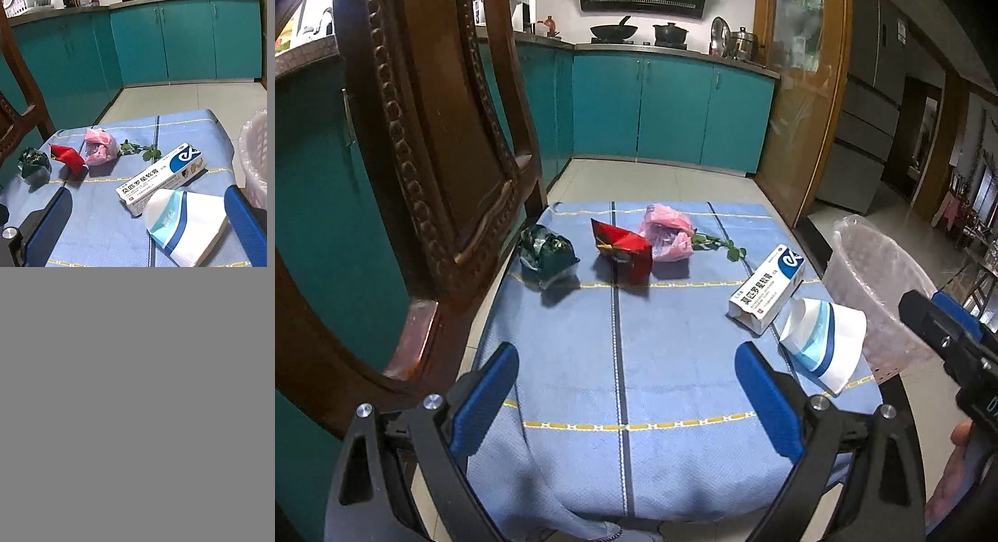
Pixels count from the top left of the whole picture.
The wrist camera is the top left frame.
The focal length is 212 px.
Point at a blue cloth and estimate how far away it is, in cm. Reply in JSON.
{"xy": [102, 238], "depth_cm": 24.6}
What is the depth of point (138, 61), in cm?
177.7
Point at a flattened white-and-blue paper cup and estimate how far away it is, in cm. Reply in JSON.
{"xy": [187, 226], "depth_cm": 20.8}
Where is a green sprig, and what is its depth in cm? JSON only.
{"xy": [152, 153], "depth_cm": 37.0}
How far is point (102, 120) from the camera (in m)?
1.49
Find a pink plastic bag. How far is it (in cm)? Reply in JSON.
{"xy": [100, 146], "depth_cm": 35.5}
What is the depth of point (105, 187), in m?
0.33
